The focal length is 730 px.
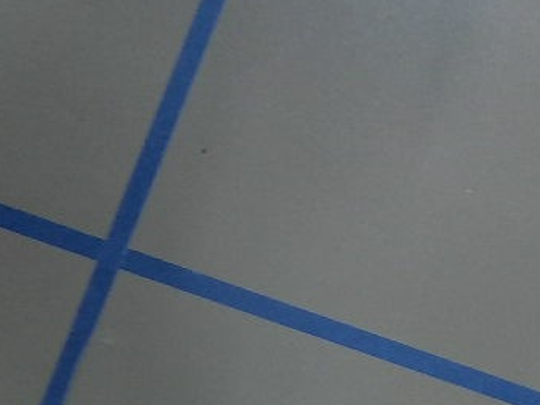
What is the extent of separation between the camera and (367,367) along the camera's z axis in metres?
0.334

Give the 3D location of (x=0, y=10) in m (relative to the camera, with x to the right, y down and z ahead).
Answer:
(-0.116, -0.083, 0.322)

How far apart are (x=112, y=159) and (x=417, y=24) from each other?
0.151 meters

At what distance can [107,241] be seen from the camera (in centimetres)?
32.7

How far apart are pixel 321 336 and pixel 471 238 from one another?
8.3cm

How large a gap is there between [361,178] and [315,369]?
90mm

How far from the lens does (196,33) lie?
12.84 inches

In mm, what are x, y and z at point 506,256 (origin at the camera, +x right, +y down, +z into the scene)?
(111, 25, 335)

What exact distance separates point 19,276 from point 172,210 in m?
0.072

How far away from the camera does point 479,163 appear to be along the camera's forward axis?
0.333 m

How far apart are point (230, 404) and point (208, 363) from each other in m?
0.021

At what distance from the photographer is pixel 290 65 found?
0.328 m

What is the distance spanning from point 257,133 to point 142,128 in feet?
0.166

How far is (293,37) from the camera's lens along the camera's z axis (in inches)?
12.91

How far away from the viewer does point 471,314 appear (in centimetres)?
33.5

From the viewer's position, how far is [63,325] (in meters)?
0.327

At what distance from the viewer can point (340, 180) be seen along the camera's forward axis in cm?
33.1

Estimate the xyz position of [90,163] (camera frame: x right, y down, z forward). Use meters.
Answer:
(-0.079, -0.017, 0.325)
